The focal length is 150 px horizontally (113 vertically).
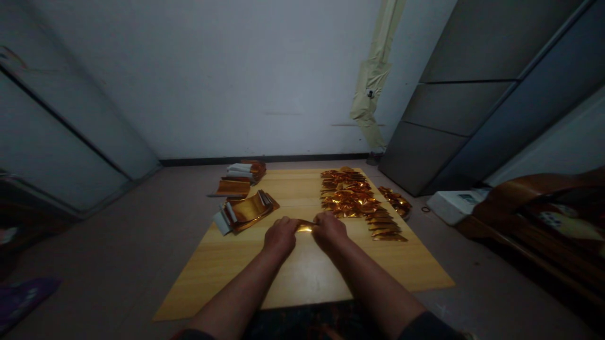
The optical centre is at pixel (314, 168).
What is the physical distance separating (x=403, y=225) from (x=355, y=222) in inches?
5.75

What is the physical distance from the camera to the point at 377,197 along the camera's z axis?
22.85 inches

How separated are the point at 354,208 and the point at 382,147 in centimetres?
177.0

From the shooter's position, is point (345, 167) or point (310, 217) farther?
point (345, 167)

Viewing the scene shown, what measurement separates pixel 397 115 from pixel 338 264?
1.995 metres

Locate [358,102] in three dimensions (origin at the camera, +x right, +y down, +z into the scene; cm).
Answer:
(42.6, -84.6, 143.4)

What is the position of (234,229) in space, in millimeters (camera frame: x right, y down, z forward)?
(-222, 228, 415)

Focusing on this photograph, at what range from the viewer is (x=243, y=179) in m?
0.621

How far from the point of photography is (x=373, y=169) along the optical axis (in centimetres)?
175.3

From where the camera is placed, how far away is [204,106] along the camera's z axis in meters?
1.390

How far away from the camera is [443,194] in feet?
3.647

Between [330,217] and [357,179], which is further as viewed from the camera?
[357,179]

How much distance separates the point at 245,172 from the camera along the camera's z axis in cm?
58.9

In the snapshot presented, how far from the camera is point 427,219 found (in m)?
1.148

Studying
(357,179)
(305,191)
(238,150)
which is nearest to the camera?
(305,191)

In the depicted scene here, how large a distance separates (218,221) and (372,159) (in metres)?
1.855

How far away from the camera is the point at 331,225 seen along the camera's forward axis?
0.384 m

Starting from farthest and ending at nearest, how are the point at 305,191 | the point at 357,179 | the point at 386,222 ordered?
the point at 357,179, the point at 305,191, the point at 386,222

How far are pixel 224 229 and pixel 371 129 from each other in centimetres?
187.8

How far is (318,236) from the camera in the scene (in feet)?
1.254

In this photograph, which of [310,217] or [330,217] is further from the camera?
[310,217]

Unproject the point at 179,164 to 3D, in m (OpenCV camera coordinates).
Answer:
(-1.681, -0.055, 1.864)

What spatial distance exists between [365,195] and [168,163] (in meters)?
2.306
